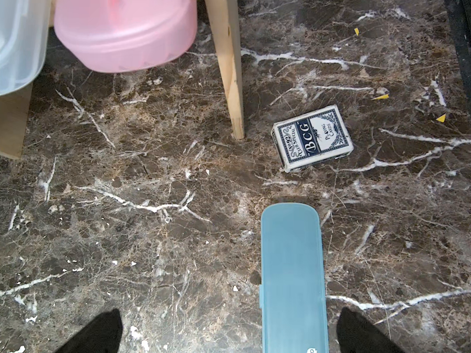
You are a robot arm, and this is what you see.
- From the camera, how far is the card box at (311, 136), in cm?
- It's about 30.6 centimetres away.
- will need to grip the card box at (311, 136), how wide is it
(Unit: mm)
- 93 millimetres
